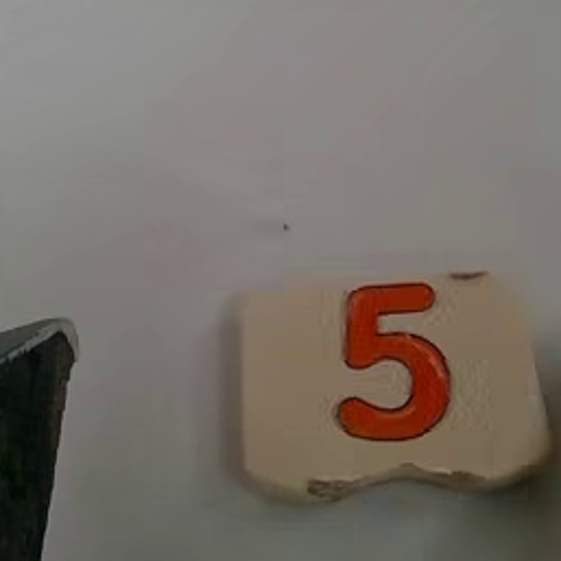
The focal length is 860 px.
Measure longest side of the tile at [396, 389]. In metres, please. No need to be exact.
0.04m

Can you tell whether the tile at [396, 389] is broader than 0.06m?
no

